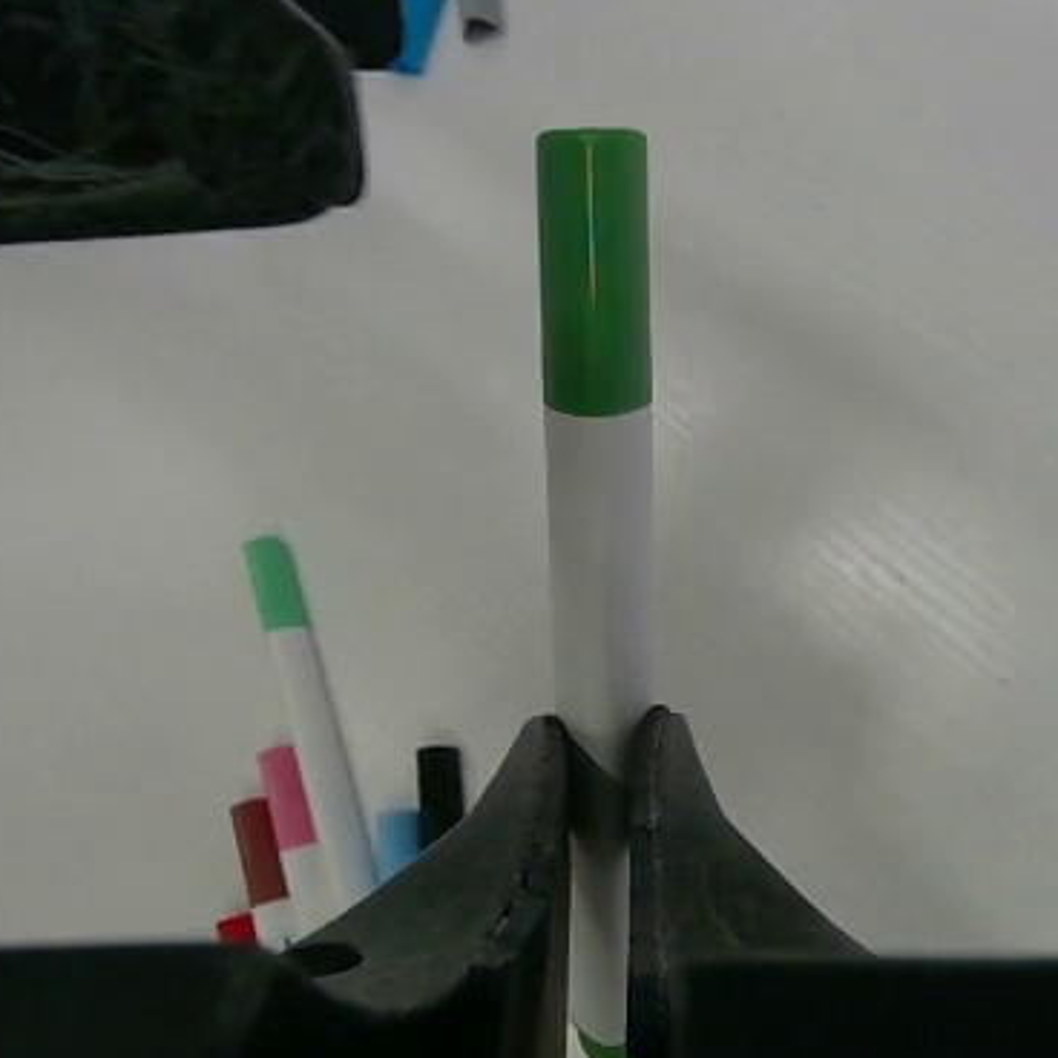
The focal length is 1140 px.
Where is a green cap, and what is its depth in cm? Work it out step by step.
Location: (593, 171)
Edges: (591, 130), (597, 414)
Size in the image = √((597 − 591)² + (414 − 130)²) = 284 px
Physical size ≈ 3.0 cm
Depth = focal length × physical size ÷ size in the image = 1140 × 3.0 ÷ 284 = 12.0 cm
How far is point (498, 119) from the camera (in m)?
0.348
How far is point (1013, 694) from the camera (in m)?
0.277
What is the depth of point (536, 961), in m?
0.077
